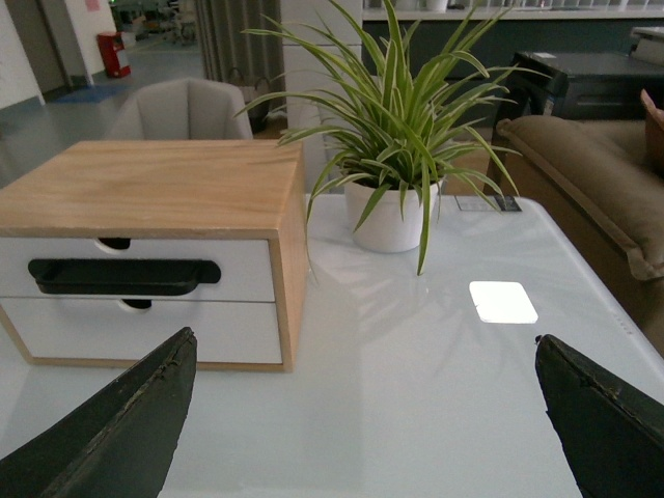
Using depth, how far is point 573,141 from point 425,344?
About 49.3 inches.

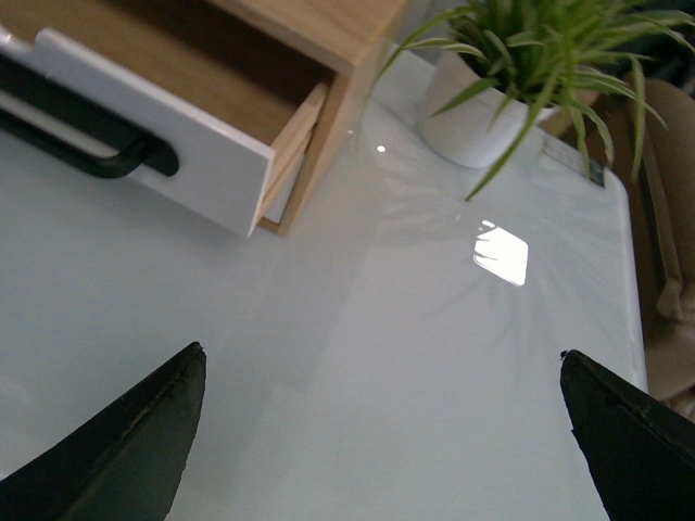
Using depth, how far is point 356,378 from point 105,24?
About 14.6 inches.

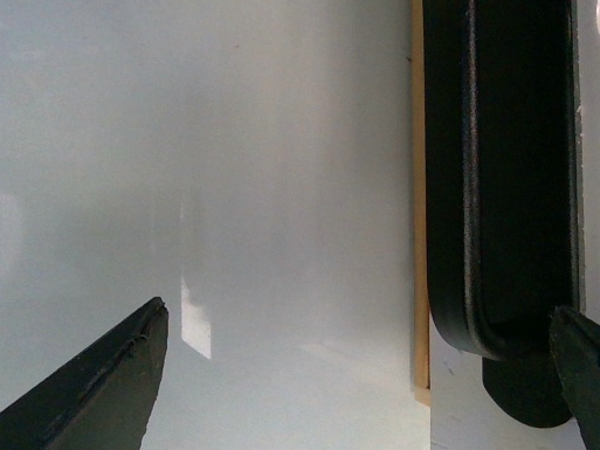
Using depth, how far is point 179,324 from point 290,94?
About 5.6 inches.

